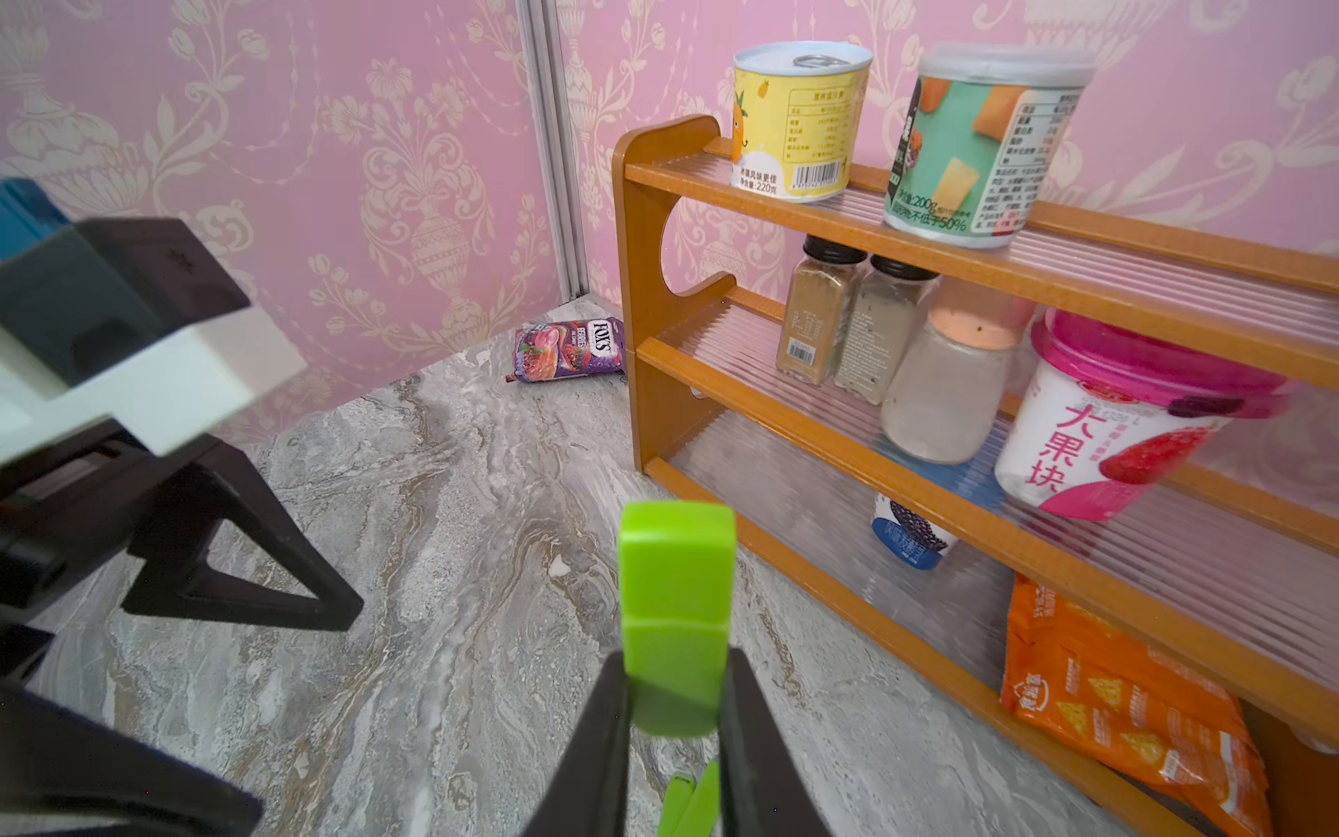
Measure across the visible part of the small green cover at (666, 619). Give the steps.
Actual span ≈ 1.8 cm
Edges: (622, 619), (729, 619)
Span in pixels = 729 − 622 = 107 px
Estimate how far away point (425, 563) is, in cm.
43.0
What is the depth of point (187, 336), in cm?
10.8
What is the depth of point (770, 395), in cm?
36.2
